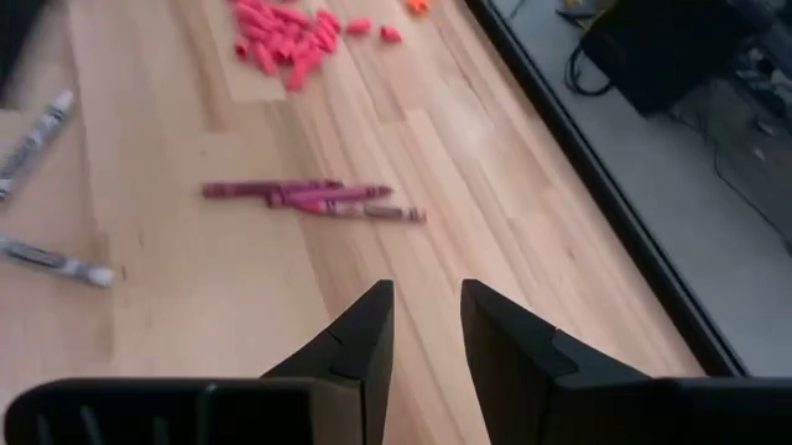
**Operator question: is the grey crayon @ column 45, row 129 on the right of the gripper?**
nope

**how far forward must the claw go to be level with the grey crayon @ column 45, row 129
Answer in cm.**
14.6

**In camera terms, does the TCP go up or down to point at the grey crayon @ column 45, row 129?**
up

